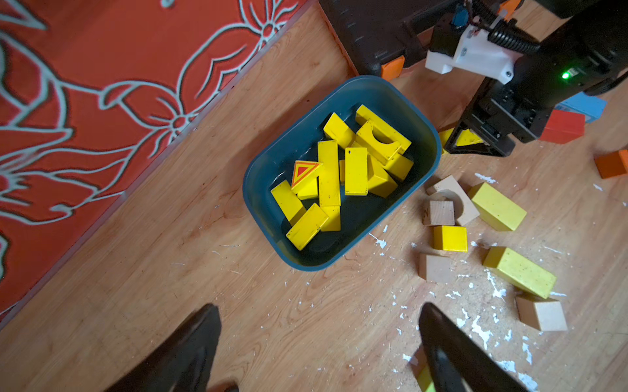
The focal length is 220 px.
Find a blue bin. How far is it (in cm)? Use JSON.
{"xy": [371, 91], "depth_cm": 31.6}
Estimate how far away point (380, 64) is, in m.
0.316
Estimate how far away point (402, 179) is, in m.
0.314
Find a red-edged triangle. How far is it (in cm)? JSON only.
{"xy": [306, 168], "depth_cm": 29.1}
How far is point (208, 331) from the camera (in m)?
0.089
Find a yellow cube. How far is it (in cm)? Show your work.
Location: (450, 236)
Edges: (450, 250), (451, 226)
Size in the image = sqrt((451 - 450)^2 + (250 - 226)^2) = 24 px
Physical size ≈ 2.9 cm
Distance from the camera = focal length * physical size / size in the image = 220 * 2.9 / 24 = 26.6 cm
